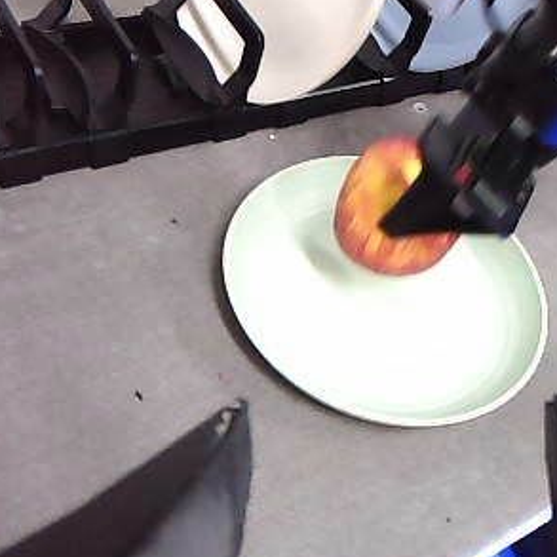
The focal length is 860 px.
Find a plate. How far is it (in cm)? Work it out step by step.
Position in the image: (434, 346)
Opposite edges: (230, 226), (529, 376)
Apparent size = sqrt((529 - 230)^2 + (376 - 226)^2) = 335 px
Physical size ≈ 19.6 cm
Distance from the camera = focal length * physical size / apparent size = 860 * 19.6 / 335 = 50.3 cm
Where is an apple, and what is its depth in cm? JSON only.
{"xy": [383, 173], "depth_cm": 46.5}
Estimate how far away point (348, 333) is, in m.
0.50
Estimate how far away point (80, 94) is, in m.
0.53
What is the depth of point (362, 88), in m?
0.63
